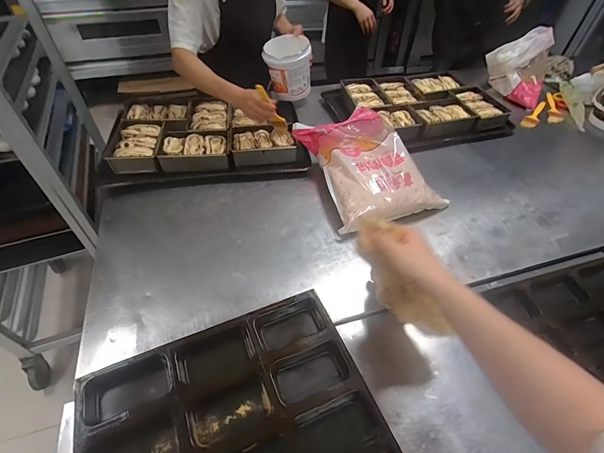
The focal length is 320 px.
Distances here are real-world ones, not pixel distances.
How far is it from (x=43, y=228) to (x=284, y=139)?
3.331 feet

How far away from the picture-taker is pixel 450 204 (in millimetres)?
849

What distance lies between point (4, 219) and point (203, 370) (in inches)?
41.75

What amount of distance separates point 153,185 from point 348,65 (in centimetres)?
138.8

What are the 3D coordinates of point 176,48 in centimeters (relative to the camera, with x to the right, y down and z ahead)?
(-35.6, -50.4, 90.1)

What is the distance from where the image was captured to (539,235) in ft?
2.645

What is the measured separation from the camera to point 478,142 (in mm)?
1043

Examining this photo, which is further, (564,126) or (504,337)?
(564,126)

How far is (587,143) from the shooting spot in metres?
1.203

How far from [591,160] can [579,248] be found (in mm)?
676

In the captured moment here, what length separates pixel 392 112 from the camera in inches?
41.84

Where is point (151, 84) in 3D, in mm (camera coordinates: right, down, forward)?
(-1123, -1062, 2381)

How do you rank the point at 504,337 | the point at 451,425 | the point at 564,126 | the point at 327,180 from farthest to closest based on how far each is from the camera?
the point at 564,126, the point at 327,180, the point at 451,425, the point at 504,337

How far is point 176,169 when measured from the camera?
2.952 ft

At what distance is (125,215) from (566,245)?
111.2cm

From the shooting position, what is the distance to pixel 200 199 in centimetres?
85.9

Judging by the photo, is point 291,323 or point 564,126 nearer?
point 291,323

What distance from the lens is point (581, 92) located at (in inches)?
44.73

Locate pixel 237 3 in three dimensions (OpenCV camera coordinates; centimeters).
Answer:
(-21.5, -74.0, 105.8)

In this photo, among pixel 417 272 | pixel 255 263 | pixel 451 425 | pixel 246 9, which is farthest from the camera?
pixel 246 9

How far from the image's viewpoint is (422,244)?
442 millimetres

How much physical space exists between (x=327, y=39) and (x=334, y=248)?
1.476 metres

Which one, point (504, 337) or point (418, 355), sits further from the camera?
point (418, 355)
